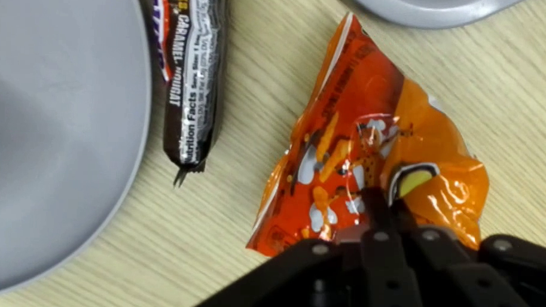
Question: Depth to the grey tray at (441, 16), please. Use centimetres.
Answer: I'd estimate 19.0cm.

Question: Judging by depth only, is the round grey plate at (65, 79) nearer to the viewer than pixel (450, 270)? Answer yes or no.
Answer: No.

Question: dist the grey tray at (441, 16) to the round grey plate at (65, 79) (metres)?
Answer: Just about 0.174m.

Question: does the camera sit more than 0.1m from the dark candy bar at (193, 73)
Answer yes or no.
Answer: Yes.

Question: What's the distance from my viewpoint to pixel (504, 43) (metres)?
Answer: That's 0.213m.

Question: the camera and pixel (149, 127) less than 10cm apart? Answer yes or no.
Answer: No.

